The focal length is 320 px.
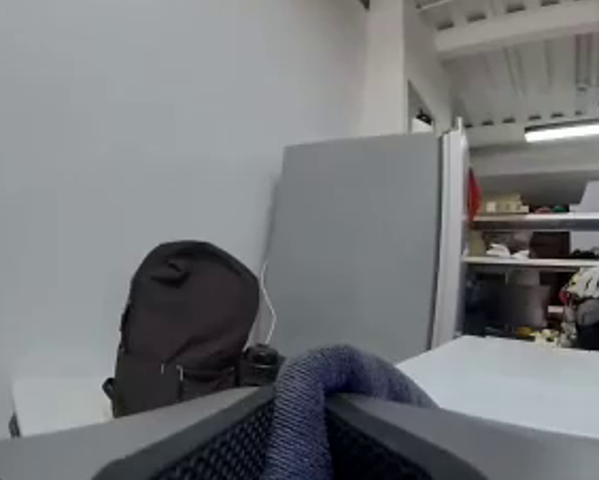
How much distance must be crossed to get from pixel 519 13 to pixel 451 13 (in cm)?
47.5

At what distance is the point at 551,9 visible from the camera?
1.485m

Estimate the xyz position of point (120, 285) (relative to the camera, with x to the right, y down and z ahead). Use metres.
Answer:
(-0.443, 0.117, 0.730)

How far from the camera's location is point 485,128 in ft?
10.368

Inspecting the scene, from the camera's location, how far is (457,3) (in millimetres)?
1711

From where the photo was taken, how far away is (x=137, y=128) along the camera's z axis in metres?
0.749

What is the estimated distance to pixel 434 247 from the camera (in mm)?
750

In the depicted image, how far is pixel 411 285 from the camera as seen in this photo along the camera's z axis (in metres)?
0.768

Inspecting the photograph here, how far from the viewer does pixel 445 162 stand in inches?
29.97

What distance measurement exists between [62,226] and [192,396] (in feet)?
1.552

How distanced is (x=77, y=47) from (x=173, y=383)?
787mm

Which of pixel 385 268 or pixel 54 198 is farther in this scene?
pixel 385 268

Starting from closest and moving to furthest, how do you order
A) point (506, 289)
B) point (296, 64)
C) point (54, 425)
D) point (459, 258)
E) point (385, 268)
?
point (54, 425), point (459, 258), point (385, 268), point (296, 64), point (506, 289)

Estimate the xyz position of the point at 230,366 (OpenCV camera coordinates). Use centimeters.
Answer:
(-13.1, 24.2, 58.5)

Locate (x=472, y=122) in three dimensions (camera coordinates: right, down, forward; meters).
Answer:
(1.924, -1.291, 3.159)

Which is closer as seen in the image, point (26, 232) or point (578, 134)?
point (26, 232)

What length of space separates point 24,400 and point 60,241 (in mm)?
346

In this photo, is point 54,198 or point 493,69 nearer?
point 54,198

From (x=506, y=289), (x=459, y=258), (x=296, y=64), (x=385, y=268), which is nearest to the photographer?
(x=459, y=258)

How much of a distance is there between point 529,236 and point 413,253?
3378 millimetres

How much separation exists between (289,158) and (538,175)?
11.238 ft

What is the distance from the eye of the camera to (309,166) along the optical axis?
0.967 meters

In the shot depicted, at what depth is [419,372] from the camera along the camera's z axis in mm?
239
